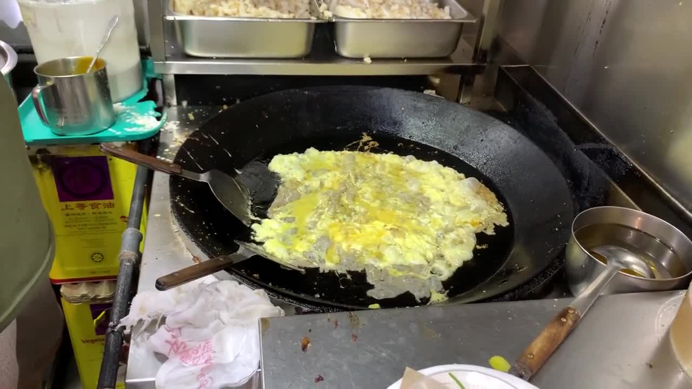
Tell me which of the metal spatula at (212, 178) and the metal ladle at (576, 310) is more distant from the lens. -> The metal spatula is deeper.
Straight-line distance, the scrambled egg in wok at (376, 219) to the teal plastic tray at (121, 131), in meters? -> It comes to 0.60 m.
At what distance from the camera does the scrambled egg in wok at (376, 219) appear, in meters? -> Estimated at 1.44 m.
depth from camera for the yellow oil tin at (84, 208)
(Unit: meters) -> I'd say 1.62 m.
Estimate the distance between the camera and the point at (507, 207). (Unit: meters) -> 1.50 m.
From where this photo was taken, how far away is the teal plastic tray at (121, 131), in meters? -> Looks like 1.52 m.
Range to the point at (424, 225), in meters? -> That's 1.45 m.
